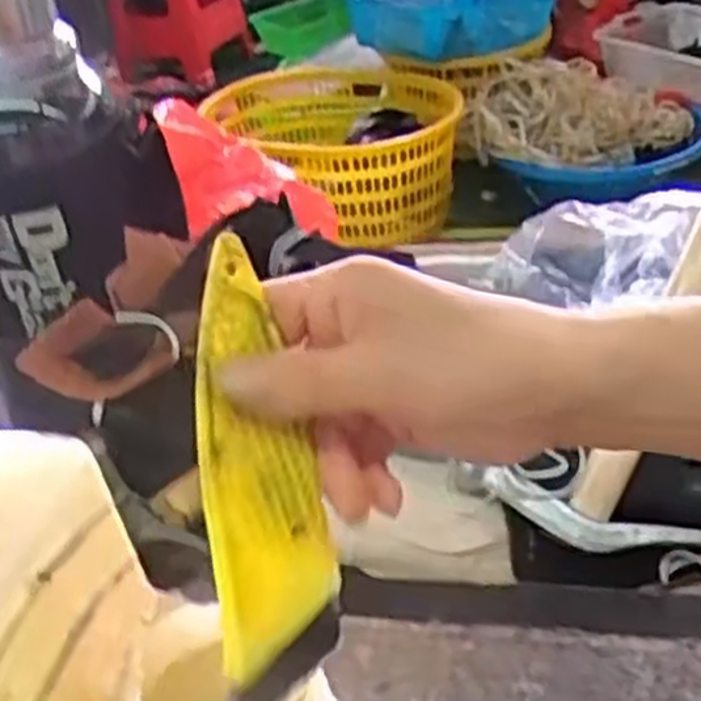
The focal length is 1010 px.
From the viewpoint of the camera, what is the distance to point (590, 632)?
41.6 cm

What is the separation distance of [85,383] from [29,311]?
0.296 feet

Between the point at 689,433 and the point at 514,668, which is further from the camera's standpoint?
the point at 514,668

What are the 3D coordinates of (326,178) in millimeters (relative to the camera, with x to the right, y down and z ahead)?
(-51, -386, 2325)

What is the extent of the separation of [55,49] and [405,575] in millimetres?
339

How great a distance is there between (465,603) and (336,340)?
187mm

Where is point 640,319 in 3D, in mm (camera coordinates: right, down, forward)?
(89, -10, 309)

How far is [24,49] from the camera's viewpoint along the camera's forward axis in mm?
554

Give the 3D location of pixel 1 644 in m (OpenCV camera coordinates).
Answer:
(-0.107, 0.090, 0.312)

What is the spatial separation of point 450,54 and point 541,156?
55.8cm

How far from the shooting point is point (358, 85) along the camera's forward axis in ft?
9.43

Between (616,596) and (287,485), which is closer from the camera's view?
(287,485)

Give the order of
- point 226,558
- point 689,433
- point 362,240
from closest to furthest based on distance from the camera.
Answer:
point 226,558 → point 689,433 → point 362,240

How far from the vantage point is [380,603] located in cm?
44.8

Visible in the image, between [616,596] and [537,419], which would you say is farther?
[616,596]

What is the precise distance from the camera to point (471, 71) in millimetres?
2720

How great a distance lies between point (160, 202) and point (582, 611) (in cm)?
31.9

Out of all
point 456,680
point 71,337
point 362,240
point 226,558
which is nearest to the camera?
point 226,558

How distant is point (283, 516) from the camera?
30.5 centimetres

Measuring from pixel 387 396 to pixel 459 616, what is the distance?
17.3 centimetres

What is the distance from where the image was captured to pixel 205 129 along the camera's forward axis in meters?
1.13

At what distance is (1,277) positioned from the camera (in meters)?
0.58

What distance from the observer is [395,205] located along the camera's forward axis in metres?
2.44
